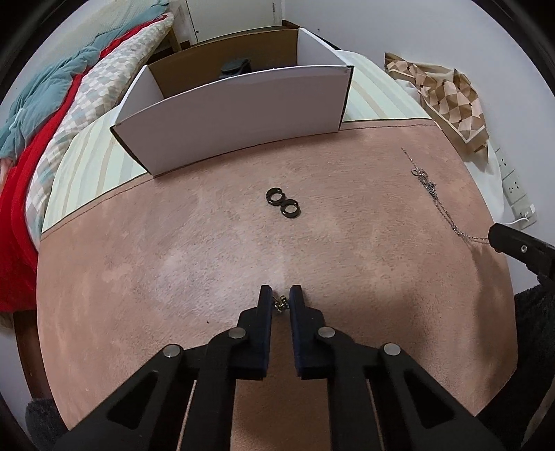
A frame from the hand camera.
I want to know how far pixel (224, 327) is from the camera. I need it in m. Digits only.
0.123
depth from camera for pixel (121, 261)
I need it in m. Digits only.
0.141
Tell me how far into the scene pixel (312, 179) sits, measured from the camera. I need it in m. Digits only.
0.157
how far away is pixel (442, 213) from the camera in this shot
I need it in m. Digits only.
0.143
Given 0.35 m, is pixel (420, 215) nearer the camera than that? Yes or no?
Yes.
